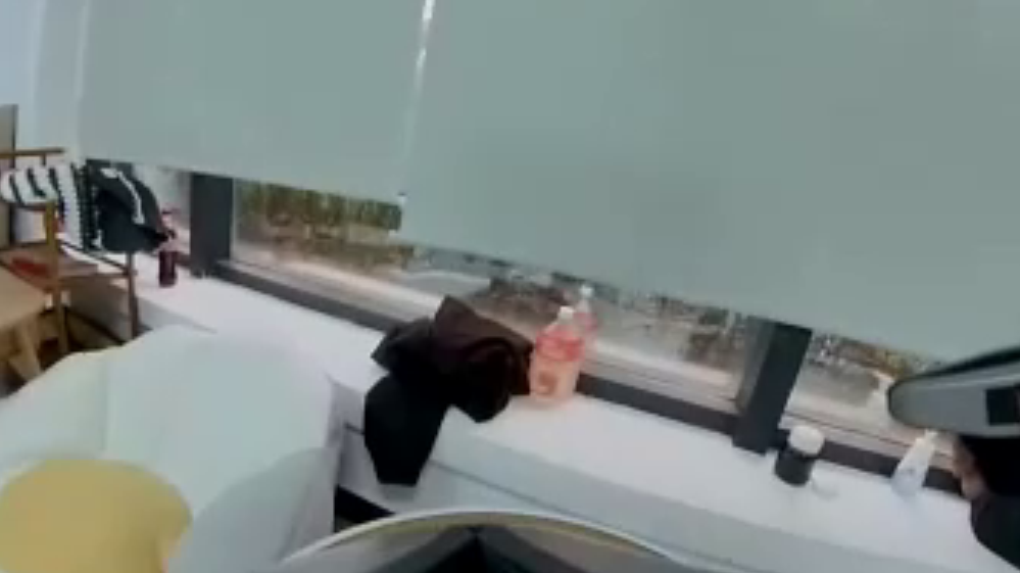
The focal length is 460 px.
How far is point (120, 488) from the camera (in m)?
0.732
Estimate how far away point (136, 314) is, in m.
1.234
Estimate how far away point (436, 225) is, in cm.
97.4
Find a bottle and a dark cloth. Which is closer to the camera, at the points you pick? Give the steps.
Bottle: pixel (565, 353), depth ≈ 95.8 cm
Dark cloth: pixel (442, 372), depth ≈ 86.1 cm
Compare the depths: 86.1 < 95.8
Closer to the camera: dark cloth
